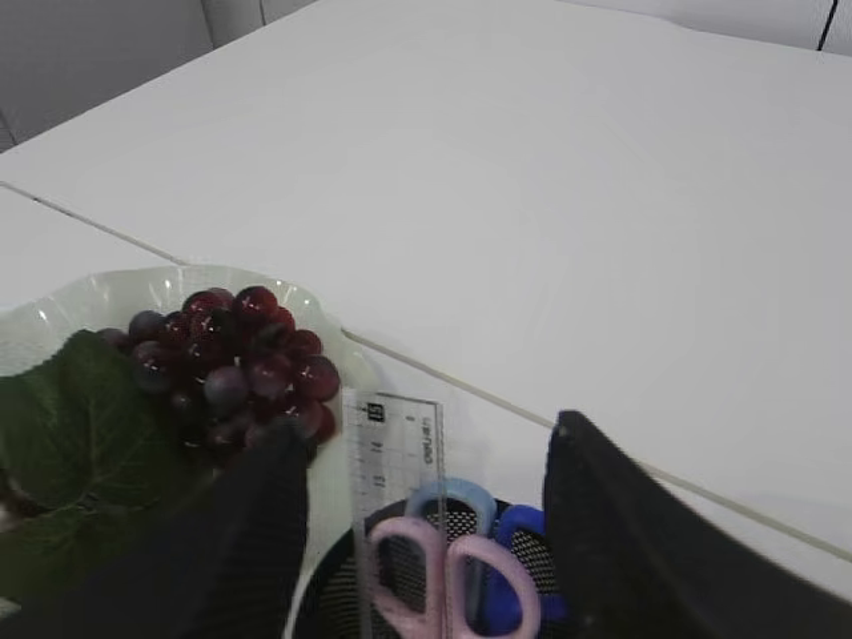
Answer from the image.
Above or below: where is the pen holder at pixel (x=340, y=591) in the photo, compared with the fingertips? The pen holder at pixel (x=340, y=591) appears below the fingertips in the photo.
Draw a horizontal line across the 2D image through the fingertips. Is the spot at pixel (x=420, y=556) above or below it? In the 2D image, the spot at pixel (x=420, y=556) is below the fingertips.
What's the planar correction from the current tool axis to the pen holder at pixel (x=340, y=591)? Go 2.3 centimetres to the left and 7.7 centimetres down.
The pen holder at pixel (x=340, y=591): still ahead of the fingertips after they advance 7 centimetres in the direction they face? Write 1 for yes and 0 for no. 0
